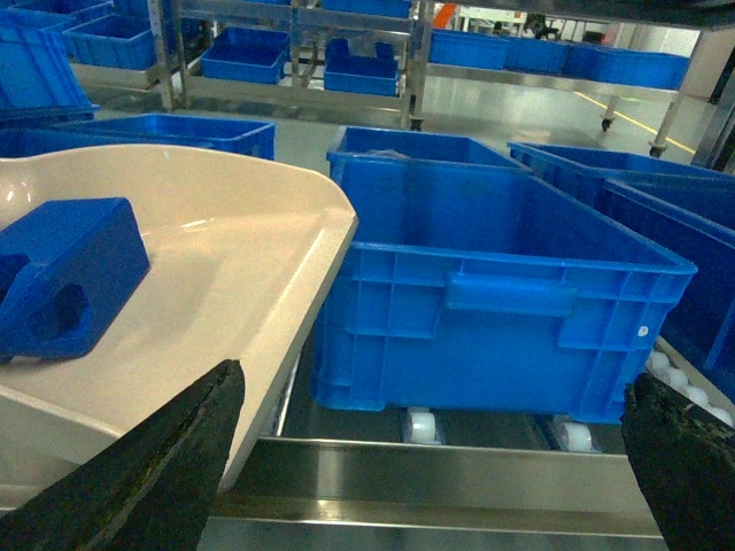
The estimated depth of the blue crate at column 494, row 288 from the camera is 36.3 centimetres.
The estimated depth of the spot at column 711, row 497 from the camera is 7.2 centimetres.
The estimated depth of the spot at column 162, row 365 from the camera is 23.4 centimetres.
The estimated depth of the spot at column 126, row 324 from the camera is 26.0 centimetres.
The estimated depth of the spot at column 534, row 226 from the camera is 71.0 centimetres.
